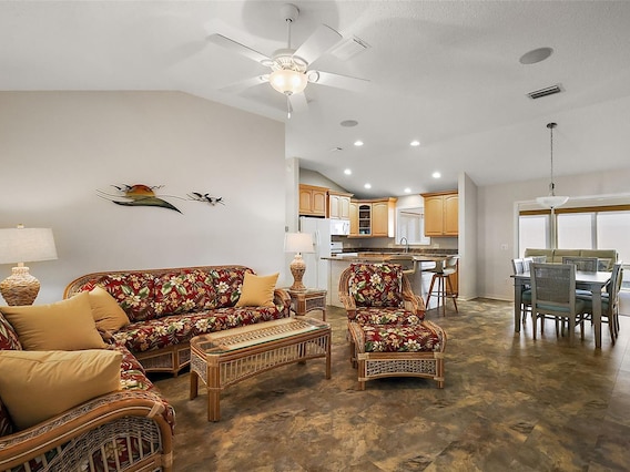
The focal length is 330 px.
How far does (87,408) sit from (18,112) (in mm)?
2941

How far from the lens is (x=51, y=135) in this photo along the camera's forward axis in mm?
3058

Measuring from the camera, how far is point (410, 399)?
7.87 feet

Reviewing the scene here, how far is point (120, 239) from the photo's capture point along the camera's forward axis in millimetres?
3388

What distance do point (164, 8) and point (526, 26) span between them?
258 centimetres

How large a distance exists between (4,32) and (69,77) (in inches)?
25.4

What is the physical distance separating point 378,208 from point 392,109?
13.2 feet

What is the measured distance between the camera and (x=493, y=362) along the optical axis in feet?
10.1

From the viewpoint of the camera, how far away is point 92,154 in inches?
128

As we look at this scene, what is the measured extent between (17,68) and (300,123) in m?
2.91

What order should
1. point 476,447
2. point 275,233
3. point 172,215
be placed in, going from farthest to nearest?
point 275,233
point 172,215
point 476,447

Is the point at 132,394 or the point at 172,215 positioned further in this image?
the point at 172,215

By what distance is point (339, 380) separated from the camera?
9.04ft

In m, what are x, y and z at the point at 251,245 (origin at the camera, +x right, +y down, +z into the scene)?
(-0.83, 0.12, 4.31)

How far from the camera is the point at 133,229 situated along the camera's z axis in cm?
347

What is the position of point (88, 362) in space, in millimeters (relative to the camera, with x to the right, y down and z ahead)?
(-878, 493, 1304)

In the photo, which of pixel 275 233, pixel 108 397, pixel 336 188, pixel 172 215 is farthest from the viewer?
pixel 336 188

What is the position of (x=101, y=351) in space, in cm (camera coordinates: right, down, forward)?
(-86, 47, 136)

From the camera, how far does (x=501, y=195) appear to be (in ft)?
20.5

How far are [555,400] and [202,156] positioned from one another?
4.09 metres

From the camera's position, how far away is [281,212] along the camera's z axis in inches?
182

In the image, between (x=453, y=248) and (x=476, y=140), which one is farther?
(x=453, y=248)

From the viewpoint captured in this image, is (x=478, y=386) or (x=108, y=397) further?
(x=478, y=386)
